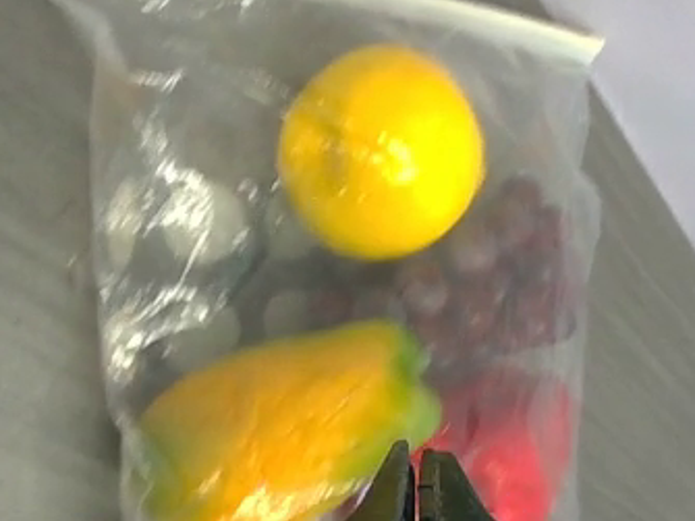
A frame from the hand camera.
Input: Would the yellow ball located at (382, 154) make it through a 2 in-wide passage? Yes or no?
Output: no
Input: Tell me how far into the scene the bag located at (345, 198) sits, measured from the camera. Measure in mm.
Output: 275 mm
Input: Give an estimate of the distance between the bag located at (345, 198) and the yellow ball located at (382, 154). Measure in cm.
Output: 2 cm
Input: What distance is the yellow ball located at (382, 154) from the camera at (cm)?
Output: 27 cm
